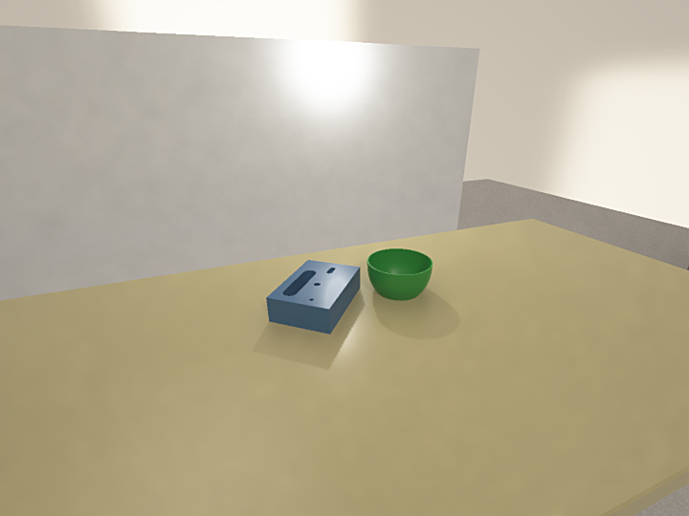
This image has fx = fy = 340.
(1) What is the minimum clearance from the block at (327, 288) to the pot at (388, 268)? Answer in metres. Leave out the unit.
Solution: 0.012
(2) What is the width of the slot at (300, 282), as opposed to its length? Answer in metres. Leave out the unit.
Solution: 0.021
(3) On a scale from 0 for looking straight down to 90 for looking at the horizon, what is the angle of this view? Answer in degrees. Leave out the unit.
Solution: 66
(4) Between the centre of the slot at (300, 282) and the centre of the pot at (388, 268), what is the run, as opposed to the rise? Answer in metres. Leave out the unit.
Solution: 0.161
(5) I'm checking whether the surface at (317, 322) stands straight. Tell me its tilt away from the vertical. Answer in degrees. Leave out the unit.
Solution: 0
